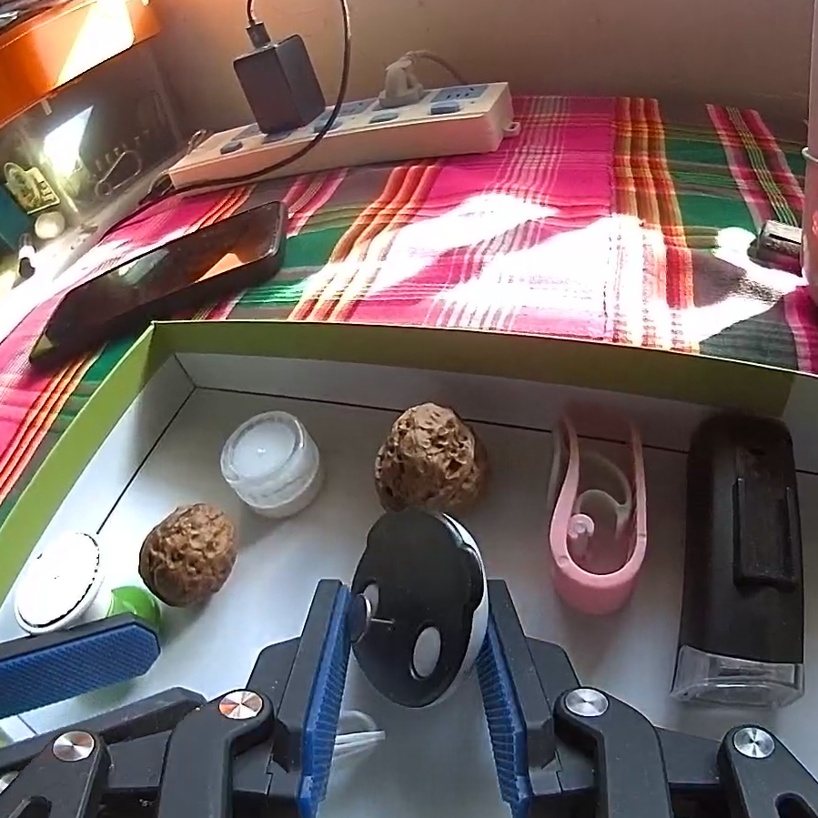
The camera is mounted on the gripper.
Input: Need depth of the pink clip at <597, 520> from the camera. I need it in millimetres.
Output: It's about 120 millimetres away.
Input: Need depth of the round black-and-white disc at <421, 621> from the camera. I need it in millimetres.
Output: It's about 105 millimetres away.
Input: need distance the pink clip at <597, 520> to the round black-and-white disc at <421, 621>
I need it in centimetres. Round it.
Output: Looks like 5 centimetres.
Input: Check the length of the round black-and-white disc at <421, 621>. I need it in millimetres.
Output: It measures roughly 40 millimetres.
